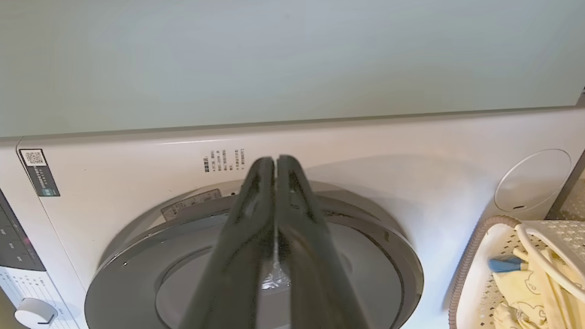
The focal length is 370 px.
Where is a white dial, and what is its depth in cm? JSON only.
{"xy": [34, 314], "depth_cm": 51.2}
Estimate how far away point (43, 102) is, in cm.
34.3
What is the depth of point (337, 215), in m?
0.42
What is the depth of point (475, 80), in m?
0.39
